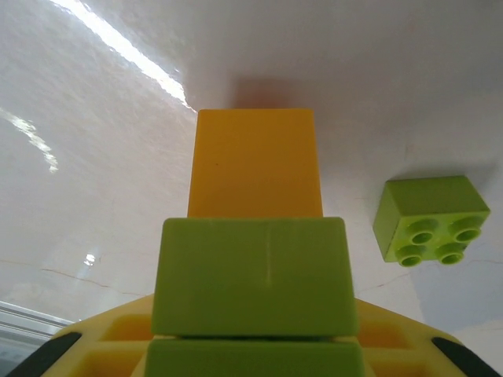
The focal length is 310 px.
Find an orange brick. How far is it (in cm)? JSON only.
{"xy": [255, 161], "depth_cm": 8.0}
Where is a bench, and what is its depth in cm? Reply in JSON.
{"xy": [94, 196], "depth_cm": 13.2}
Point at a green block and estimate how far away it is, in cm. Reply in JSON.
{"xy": [252, 267], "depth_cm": 5.7}
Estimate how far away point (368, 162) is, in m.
0.118
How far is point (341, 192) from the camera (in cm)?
13.0
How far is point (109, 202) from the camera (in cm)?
13.5
